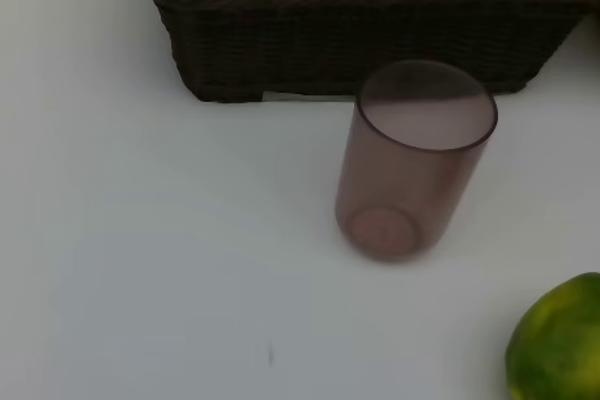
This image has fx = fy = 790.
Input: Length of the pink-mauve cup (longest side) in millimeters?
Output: 108 mm
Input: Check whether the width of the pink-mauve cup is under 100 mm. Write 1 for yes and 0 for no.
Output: 1
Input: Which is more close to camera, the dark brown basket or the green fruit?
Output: The green fruit
